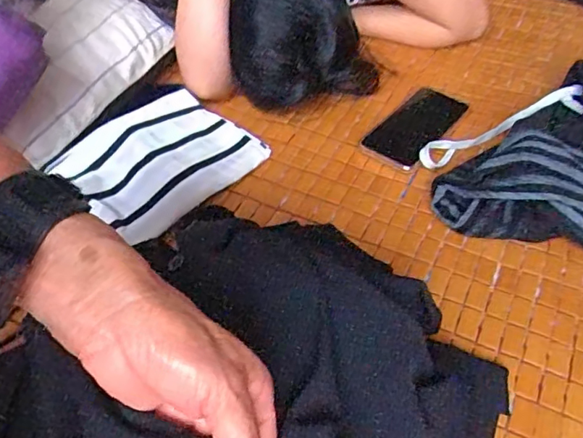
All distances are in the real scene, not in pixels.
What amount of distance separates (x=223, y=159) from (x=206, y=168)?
3.1 cm

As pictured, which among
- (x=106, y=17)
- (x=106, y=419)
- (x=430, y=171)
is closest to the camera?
(x=106, y=419)

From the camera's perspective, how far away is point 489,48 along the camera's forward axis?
33.58 inches

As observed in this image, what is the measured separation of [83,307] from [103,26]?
22.30 inches

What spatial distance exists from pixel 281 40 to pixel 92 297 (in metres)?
0.528

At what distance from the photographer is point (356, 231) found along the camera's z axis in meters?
0.601

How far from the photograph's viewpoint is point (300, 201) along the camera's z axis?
63.3 cm

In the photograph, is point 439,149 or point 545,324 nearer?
point 545,324

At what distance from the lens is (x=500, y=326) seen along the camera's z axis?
0.512 meters

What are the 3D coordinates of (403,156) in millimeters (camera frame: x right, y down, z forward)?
(137, -77, 666)

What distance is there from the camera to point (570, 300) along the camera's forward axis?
53.1cm

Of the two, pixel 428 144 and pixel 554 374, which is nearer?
pixel 554 374

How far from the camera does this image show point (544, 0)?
0.917m

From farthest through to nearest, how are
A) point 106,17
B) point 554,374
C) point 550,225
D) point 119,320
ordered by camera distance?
point 106,17, point 550,225, point 554,374, point 119,320

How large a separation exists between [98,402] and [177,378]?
0.069 m

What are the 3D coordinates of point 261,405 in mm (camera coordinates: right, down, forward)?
(-15, 95, 275)

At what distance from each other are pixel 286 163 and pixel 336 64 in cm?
16.8

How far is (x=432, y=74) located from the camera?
809mm

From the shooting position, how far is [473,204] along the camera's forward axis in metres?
0.572

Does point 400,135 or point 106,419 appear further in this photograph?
point 400,135

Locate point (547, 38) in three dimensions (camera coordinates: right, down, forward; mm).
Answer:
(406, -287, 857)

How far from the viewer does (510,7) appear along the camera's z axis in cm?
93.1

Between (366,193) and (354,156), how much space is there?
0.061 m
